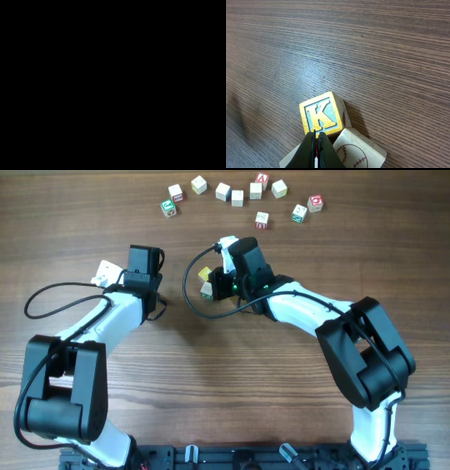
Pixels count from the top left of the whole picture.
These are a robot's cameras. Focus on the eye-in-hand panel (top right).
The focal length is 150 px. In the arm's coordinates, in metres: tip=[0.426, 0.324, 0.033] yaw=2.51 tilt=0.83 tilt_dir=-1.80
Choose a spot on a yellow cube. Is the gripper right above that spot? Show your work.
Yellow cube: pixel (320, 117)
Spot straight below the gripper: (335, 137)
Error right in the image ≈ -0.002 m
Error up in the image ≈ 0.015 m
Image right, in the arm's axes = (cos(yaw), sin(yaw)) = (cos(2.51), sin(2.51)) = (-0.807, 0.590)
Image up, in the arm's axes = (-sin(yaw), cos(yaw)) = (-0.590, -0.807)
Move = error right · image right + error up · image up = -0.002 · (-0.807, 0.590) + 0.015 · (-0.590, -0.807) = (-0.007, -0.013) m
Target = tip + move = (0.426, 0.324) + (-0.007, -0.013) = (0.419, 0.311) m
Length of the move = √((-0.007)² + (-0.013)²) = 0.015 m
Lined up (within 0.02 m)? 0.015 < 0.02, so yes
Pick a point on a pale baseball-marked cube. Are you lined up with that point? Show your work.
Pale baseball-marked cube: pixel (357, 150)
Spot straight below the gripper: (335, 137)
Error right in the image ≈ 0.023 m
Error up in the image ≈ -0.006 m
Image right, in the arm's axes = (cos(yaw), sin(yaw)) = (cos(2.51), sin(2.51)) = (-0.807, 0.590)
Image up, in the arm's axes = (-sin(yaw), cos(yaw)) = (-0.590, -0.807)
Move = error right · image right + error up · image up = 0.023 · (-0.807, 0.590) + (-0.006) · (-0.590, -0.807) = (-0.015, 0.018) m
Target = tip + move = (0.426, 0.324) + (-0.015, 0.018) = (0.411, 0.342) m
Length of the move = √((-0.015)² + 0.018²) = 0.023 m
Lined up (within 0.02 m)? 0.023 ≥ 0.02, so no
